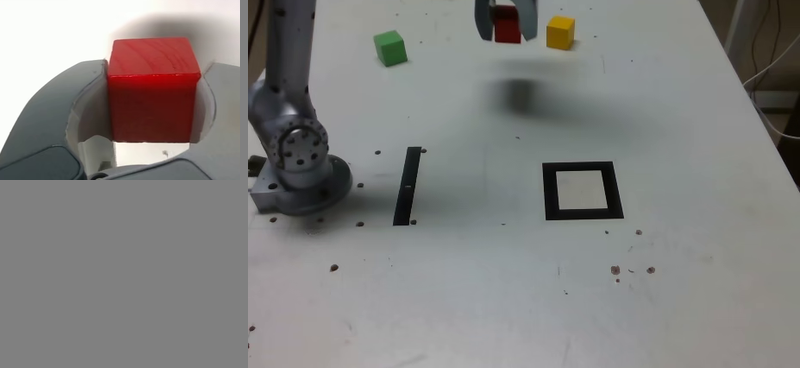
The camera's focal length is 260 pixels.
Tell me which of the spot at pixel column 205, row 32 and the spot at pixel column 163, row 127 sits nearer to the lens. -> spot at pixel column 163, row 127
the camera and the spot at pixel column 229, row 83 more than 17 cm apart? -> No
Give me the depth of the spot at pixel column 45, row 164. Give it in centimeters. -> 6.9
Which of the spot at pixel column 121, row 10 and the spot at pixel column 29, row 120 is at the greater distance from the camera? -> spot at pixel column 121, row 10
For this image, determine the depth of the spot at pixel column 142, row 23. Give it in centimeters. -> 22.0
